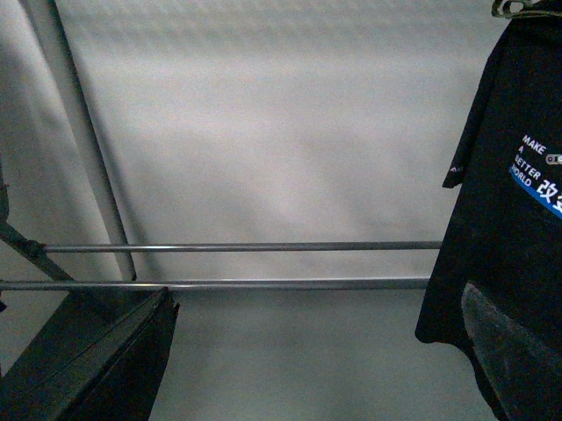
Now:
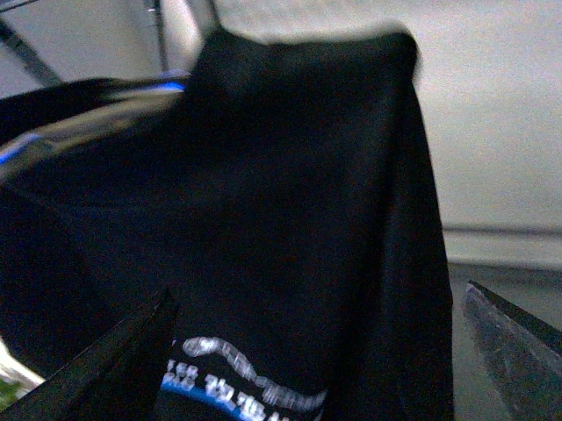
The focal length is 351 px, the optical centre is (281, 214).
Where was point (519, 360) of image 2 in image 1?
on the gripper
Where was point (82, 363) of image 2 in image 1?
on the gripper
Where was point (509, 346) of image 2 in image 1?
on the gripper
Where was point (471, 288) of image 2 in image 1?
on the gripper
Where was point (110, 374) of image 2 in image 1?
on the gripper
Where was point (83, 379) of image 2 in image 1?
on the gripper
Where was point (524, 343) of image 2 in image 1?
on the gripper
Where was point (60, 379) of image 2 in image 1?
on the gripper
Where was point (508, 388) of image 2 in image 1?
on the gripper
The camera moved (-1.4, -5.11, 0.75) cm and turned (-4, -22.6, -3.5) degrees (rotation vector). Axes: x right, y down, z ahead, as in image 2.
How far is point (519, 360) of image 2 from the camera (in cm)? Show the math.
Same point in image 1: it moves with the camera, so can't triangulate
Depth ≈ 7.9 cm
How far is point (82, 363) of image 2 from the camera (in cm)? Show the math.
Same point in image 1: it moves with the camera, so can't triangulate
Depth ≈ 7.0 cm
